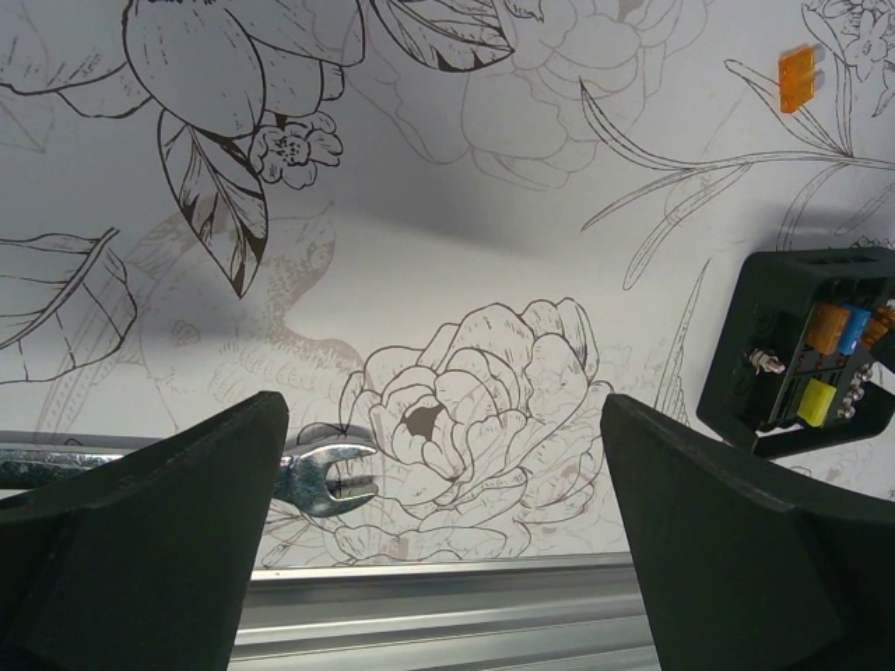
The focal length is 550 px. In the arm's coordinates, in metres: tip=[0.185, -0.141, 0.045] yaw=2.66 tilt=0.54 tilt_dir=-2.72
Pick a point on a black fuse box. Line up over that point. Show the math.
Black fuse box: at (785, 287)
Where the gripper would land: (387, 339)
Error right in the image ≈ 0.152 m
Error up in the image ≈ 0.006 m
Image right, in the arm's axes = (cos(yaw), sin(yaw)) = (cos(2.66), sin(2.66)) = (-0.886, 0.463)
Image up, in the arm's axes = (-sin(yaw), cos(yaw)) = (-0.463, -0.886)
Move = error right · image right + error up · image up = 0.152 · (-0.886, 0.463) + 0.006 · (-0.463, -0.886) = (-0.137, 0.065) m
New position = tip + move = (0.185, -0.141) + (-0.137, 0.065) = (0.048, -0.076) m
Distance to move = √((-0.137)² + 0.065²) = 0.152 m
Lined up to begin with (within 0.02 m)? 0.152 ≥ 0.02, so no
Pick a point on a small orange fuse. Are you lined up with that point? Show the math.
Small orange fuse: at (797, 66)
Where the gripper would land: (387, 339)
Error right in the image ≈ 0.151 m
Error up in the image ≈ 0.082 m
Image right, in the arm's axes = (cos(yaw), sin(yaw)) = (cos(2.66), sin(2.66)) = (-0.886, 0.463)
Image up, in the arm's axes = (-sin(yaw), cos(yaw)) = (-0.463, -0.886)
Move = error right · image right + error up · image up = 0.151 · (-0.886, 0.463) + 0.082 · (-0.463, -0.886) = (-0.172, -0.003) m
New position = tip + move = (0.185, -0.141) + (-0.172, -0.003) = (0.013, -0.144) m
Distance to move = √((-0.172)² + (-0.003)²) = 0.172 m
Lined up (within 0.02 m)? 0.172 ≥ 0.02, so no
